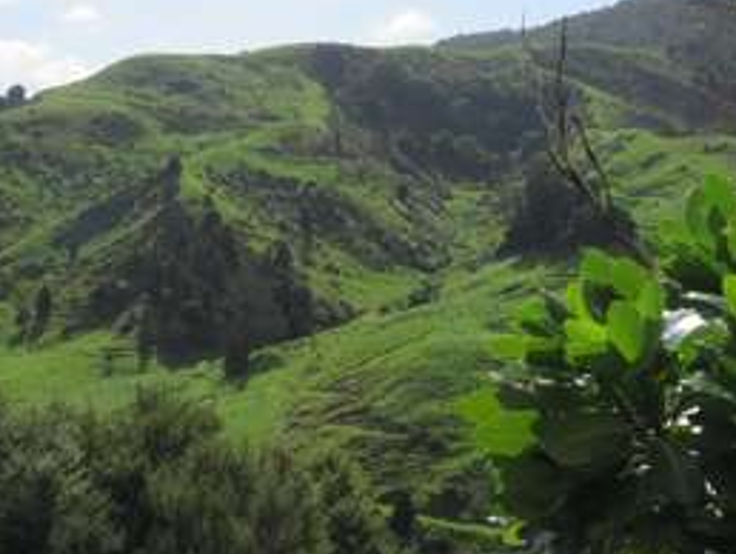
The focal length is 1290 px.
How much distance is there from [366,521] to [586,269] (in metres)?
15.9

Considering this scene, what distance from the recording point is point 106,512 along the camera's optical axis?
43.9ft

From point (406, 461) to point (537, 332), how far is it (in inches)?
2468

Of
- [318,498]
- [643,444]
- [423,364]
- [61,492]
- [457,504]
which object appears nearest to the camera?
[643,444]

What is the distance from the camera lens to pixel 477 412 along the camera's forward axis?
85.8 inches

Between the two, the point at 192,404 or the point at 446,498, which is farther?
the point at 446,498

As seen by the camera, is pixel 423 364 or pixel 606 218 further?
pixel 423 364

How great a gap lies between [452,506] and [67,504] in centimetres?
4682

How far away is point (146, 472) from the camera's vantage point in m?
14.6

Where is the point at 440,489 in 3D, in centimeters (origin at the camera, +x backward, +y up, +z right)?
(-5996, -960, 315)

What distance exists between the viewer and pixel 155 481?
1418 centimetres

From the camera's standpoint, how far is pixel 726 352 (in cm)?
193

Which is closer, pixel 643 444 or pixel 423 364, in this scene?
pixel 643 444

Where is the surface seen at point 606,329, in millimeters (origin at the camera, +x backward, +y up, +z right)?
(-1954, -75, 343)

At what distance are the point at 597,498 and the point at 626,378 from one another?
0.77ft

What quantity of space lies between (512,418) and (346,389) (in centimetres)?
7266

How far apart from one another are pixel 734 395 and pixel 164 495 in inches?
493

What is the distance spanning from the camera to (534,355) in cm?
207

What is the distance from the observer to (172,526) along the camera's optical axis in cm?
1368

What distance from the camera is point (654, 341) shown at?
1907mm

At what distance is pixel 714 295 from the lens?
6.87 ft

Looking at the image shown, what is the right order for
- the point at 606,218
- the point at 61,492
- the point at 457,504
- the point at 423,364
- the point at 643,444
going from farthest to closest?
the point at 423,364 > the point at 457,504 > the point at 61,492 > the point at 606,218 > the point at 643,444

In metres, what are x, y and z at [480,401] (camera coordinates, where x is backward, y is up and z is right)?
(-2.23, -0.21, 0.18)
